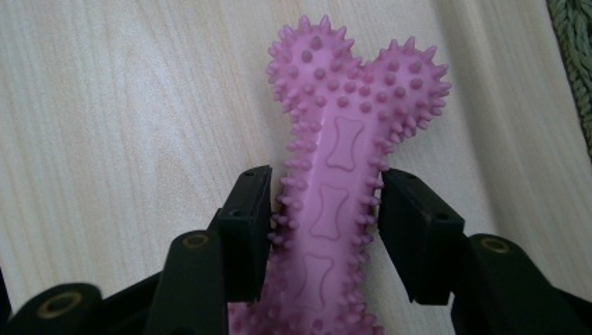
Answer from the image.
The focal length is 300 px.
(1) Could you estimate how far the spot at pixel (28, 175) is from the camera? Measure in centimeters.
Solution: Estimated at 11 cm.
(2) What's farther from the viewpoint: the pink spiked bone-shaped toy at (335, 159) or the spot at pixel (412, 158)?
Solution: The spot at pixel (412, 158).
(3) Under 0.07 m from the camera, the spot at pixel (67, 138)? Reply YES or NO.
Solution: NO
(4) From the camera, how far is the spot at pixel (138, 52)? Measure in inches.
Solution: Approximately 5 in.
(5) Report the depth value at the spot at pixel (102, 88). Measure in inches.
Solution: Roughly 5 in.
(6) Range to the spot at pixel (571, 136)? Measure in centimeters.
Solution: Estimated at 12 cm.
